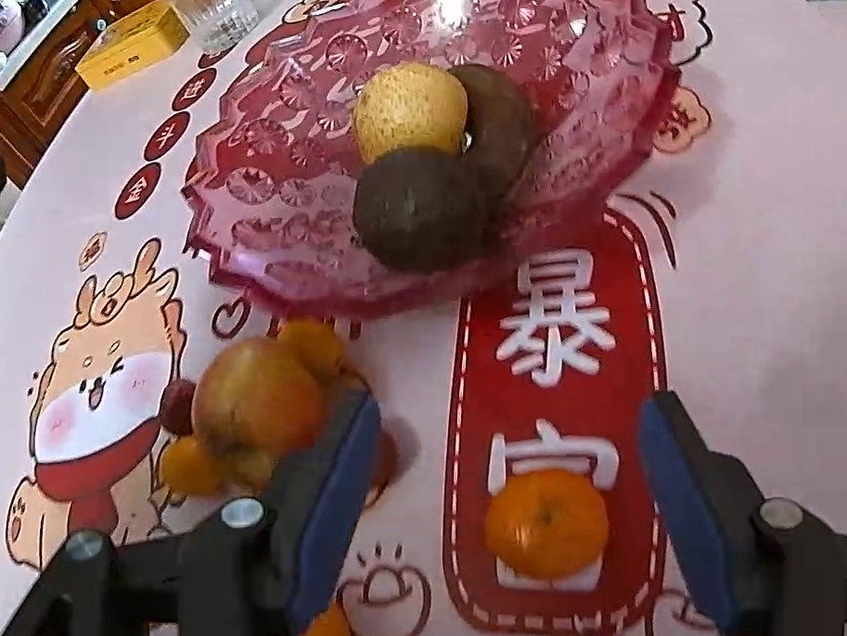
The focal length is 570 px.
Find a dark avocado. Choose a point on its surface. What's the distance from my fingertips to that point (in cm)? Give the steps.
Where the fingertips would meet: pixel (514, 410), depth: about 12.9 cm
Dark avocado: pixel (417, 203), depth: about 22.2 cm
Ahead = object depth - fingertip depth = 22.2 - 12.9 = 9.3 cm
Right of the fingertips: about -3.8 cm
Down from the fingertips: about -5.6 cm
Straight-line distance = sqrt(ahead^2 + right^2 + down^2) = sqrt(9.3^2 + (-3.8)^2 + (-5.6)^2) = 11.5 cm
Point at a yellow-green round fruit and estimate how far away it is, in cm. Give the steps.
Location: (412, 102)
Opposite edges: (352, 117), (467, 105)
Size in the image = sqrt((467 - 352)^2 + (117 - 105)^2) = 116 px
Physical size: about 5.8 cm
Distance from the camera = focal length * physical size / size in the image = 570 * 5.8 / 116 = 28.5 cm
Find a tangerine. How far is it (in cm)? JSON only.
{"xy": [545, 522], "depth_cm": 18.0}
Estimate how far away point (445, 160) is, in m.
0.232
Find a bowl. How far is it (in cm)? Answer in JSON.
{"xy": [273, 174], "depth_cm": 32.3}
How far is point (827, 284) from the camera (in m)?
0.240
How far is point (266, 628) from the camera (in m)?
0.060
